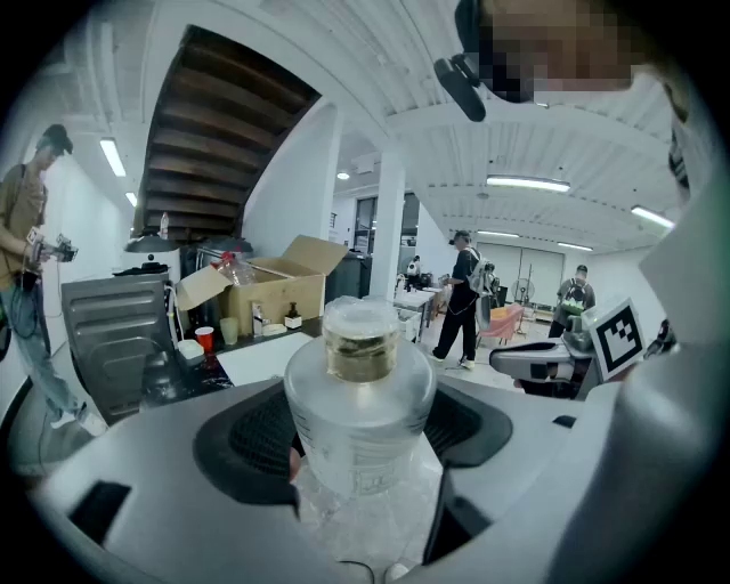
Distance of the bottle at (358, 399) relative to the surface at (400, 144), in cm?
253.3 cm
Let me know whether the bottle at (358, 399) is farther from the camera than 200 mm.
no
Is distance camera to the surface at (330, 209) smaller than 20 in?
no
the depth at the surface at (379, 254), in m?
1.989 m
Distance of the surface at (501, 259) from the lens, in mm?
4729 mm
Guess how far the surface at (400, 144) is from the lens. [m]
1.729 m
